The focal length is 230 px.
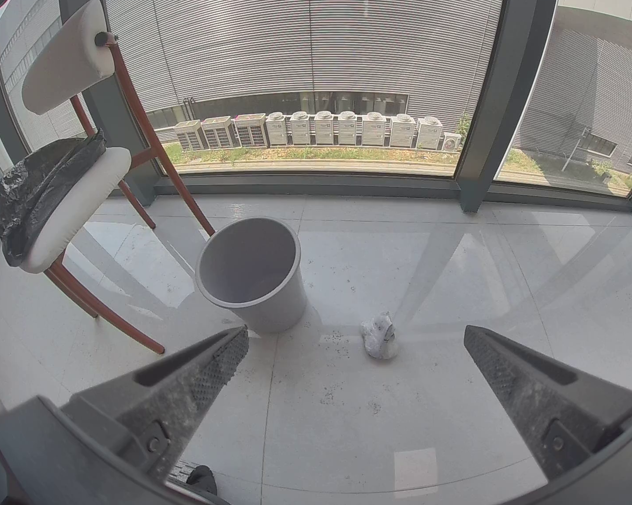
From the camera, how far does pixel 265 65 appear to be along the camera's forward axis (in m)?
0.586

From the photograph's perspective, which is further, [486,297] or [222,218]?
[222,218]

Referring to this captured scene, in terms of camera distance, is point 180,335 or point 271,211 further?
point 271,211

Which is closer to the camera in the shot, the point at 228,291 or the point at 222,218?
the point at 228,291

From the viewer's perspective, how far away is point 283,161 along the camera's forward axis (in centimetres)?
87.7

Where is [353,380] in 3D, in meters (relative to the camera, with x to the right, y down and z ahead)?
(0.076, 0.294, 0.491)

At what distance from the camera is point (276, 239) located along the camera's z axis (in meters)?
0.530

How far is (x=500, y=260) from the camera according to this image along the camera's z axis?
0.608 metres

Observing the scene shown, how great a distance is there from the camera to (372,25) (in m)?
0.441

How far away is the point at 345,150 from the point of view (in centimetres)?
79.8

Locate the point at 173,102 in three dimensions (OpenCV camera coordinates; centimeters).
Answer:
(-57.7, -54.5, 70.5)

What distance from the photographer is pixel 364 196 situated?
84.2cm

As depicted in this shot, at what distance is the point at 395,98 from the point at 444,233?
49.3 centimetres

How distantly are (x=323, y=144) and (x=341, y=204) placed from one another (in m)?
0.238

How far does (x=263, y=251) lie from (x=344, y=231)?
11.42 inches

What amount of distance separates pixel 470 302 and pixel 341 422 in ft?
1.496

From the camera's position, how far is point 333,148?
2.629 ft

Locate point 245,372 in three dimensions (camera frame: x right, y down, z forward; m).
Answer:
(-0.176, 0.290, 0.530)

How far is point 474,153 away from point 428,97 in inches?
9.76

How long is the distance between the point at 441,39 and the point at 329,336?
35.25 inches

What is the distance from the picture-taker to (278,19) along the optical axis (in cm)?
46.6
